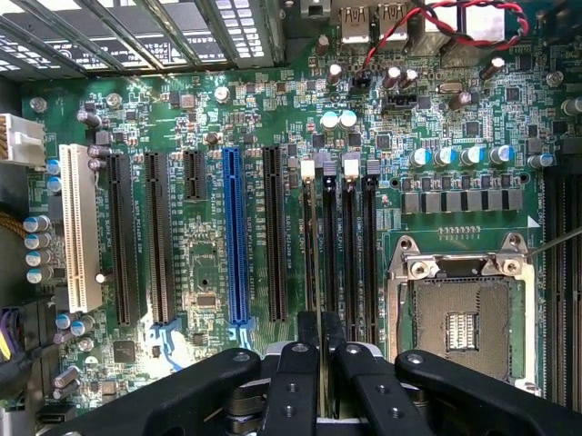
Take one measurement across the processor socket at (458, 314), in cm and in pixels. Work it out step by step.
True span ≈ 7.8 cm
Endpoints: (387, 316), (535, 312)
Span in pixels = √((535 - 387)² + (316 - 312)²) = 148 px
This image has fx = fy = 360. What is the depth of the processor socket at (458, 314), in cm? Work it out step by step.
Distance = focal length · true span / span in pixels = 360 · 7.8 / 148 = 19.0 cm
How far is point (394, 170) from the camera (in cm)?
18.8
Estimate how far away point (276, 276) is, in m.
0.187
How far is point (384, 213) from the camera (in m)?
0.189
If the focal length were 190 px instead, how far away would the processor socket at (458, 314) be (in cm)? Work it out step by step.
Distance = focal length · true span / span in pixels = 190 · 7.8 / 148 = 10.0 cm
